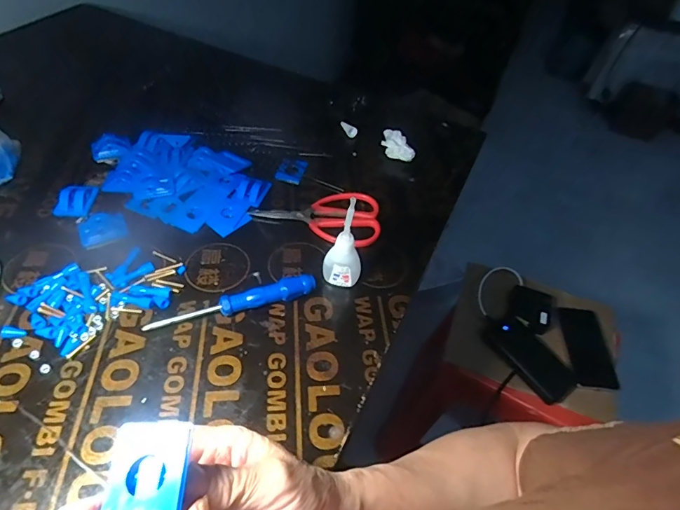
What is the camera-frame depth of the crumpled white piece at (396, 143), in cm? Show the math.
Edge pixels: (385, 129), (407, 162)
True size parallel to the image plane ≈ 5.3 cm
Size in pixels = sqrt((407 - 385)^2 + (162 - 129)^2) = 40 px
Focal length ≈ 420 px
Distance from the camera = focal length * true size / size in pixels = 420 * 5.3 / 40 = 55.6 cm
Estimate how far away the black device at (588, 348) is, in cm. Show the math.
Edge pixels: (577, 308), (599, 388)
True size parallel to the image plane ≈ 15.4 cm
Size in pixels = sqrt((599 - 577)^2 + (388 - 308)^2) = 83 px
Distance from the camera = focal length * true size / size in pixels = 420 * 15.4 / 83 = 77.9 cm
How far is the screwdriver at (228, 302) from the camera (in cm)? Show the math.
Edge pixels: (141, 331), (314, 279)
True size parallel to the image plane ≈ 16.5 cm
Size in pixels = sqrt((314 - 141)^2 + (331 - 279)^2) = 181 px
Distance from the camera = focal length * true size / size in pixels = 420 * 16.5 / 181 = 38.3 cm
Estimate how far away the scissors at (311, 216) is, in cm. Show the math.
Edge pixels: (248, 212), (379, 235)
True size parallel to the image plane ≈ 15.3 cm
Size in pixels = sqrt((379 - 248)^2 + (235 - 212)^2) = 133 px
Distance from the camera = focal length * true size / size in pixels = 420 * 15.3 / 133 = 48.3 cm
